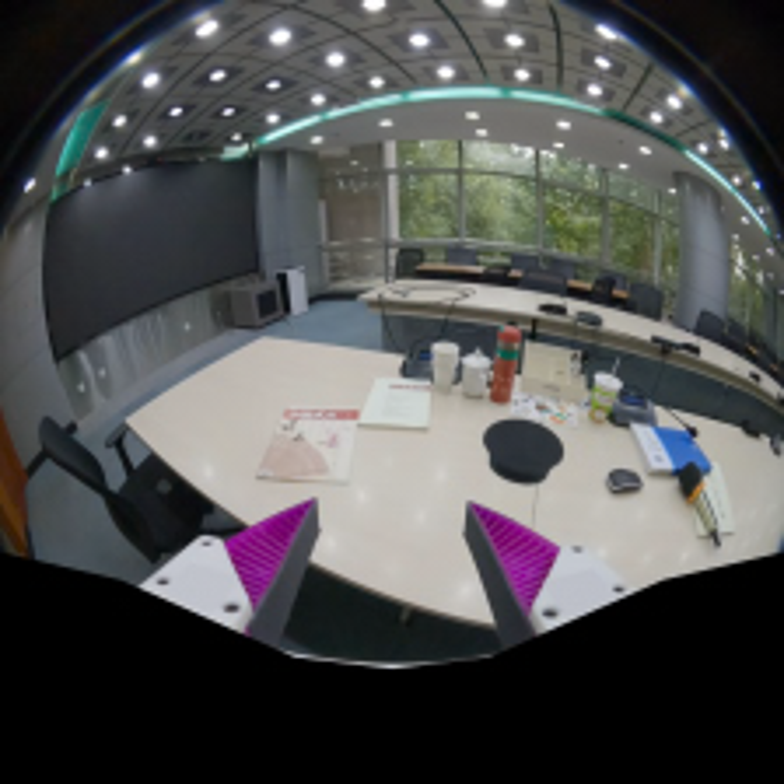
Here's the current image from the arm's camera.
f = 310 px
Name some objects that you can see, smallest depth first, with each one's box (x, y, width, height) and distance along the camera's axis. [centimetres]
black round hat: [483, 420, 81, 63]; 67.2 cm
white paper cup: [588, 371, 35, 53]; 68.3 cm
white paper booklet: [256, 406, 104, 77]; 72.8 cm
red bottle: [490, 326, 32, 76]; 78.4 cm
white paper cup: [430, 343, 28, 49]; 86.9 cm
white paper booklet: [360, 378, 70, 49]; 88.7 cm
black office chair: [588, 276, 28, 28]; 244.6 cm
black office chair: [518, 270, 49, 28]; 246.3 cm
black office chair: [546, 259, 32, 21]; 392.8 cm
black office chair: [511, 252, 31, 21]; 414.9 cm
black office chair: [444, 245, 36, 21]; 438.1 cm
black office chair: [396, 248, 31, 32]; 477.0 cm

